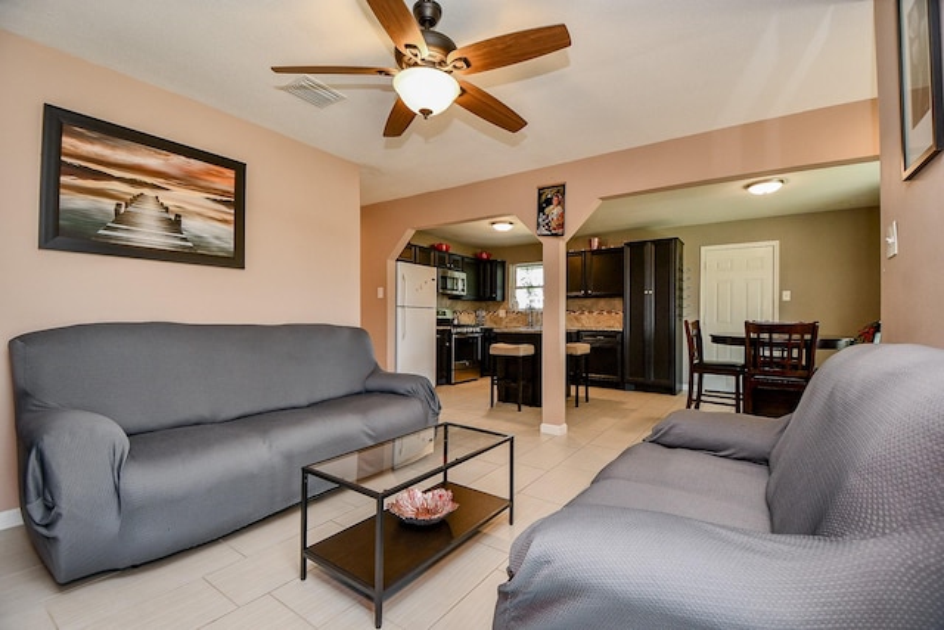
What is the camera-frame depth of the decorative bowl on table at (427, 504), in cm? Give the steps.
Edges: (387, 507), (459, 506)
Actual size across the view ≈ 31.0 cm
Apparent size = √((459 − 387)² + (507 − 506)²) = 72 px
Focal length ≈ 420 px
Depth = focal length × actual size ÷ apparent size = 420 × 31.0 ÷ 72 = 180.8 cm
